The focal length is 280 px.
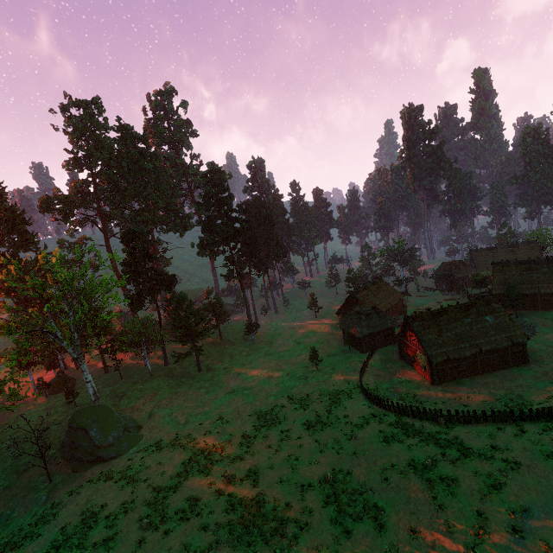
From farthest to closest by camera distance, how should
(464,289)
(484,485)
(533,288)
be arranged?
(464,289) > (533,288) > (484,485)

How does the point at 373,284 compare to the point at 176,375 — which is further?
the point at 373,284

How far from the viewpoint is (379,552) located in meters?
16.7

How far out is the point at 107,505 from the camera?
24016 millimetres

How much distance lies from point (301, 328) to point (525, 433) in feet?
135

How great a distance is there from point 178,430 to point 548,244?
279ft

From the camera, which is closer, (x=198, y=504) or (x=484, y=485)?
(x=484, y=485)

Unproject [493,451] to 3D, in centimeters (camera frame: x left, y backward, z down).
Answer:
(-1578, -2008, 1271)

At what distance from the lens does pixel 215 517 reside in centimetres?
2103

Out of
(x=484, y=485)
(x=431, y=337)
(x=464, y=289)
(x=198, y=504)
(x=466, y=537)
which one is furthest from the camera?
(x=464, y=289)

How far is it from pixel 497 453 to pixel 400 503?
26.1 feet

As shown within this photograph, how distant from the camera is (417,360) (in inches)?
1460

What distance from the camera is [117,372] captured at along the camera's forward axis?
49.9 meters

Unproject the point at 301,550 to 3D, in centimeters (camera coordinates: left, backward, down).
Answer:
(-157, -1761, 1747)

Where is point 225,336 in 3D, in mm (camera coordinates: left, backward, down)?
(11023, -59281, 12875)

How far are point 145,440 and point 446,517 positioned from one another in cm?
3106

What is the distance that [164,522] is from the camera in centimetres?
2139

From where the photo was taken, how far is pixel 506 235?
7656cm

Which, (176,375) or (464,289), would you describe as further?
(464,289)

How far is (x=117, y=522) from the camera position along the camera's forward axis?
22109 mm

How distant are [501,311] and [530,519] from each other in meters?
26.6

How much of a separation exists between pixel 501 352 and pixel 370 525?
91.0 ft

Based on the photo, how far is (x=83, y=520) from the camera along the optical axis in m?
22.9
